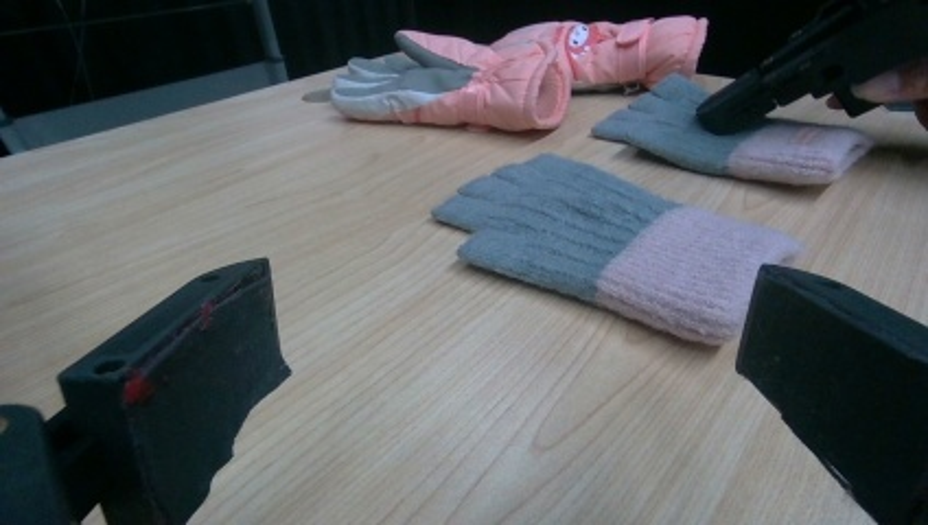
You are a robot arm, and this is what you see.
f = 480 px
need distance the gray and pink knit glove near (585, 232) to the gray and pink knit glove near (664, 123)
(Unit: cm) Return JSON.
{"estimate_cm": 15.7}

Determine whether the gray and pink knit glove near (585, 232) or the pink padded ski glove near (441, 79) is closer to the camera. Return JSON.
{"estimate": "gray and pink knit glove"}

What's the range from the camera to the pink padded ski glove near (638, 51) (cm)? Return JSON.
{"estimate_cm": 38.2}

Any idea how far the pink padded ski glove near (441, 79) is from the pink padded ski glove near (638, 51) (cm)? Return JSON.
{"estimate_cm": 16.3}

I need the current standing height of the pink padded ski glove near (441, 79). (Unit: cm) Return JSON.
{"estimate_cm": 5.0}

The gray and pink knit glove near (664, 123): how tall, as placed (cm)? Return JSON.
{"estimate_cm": 2.0}

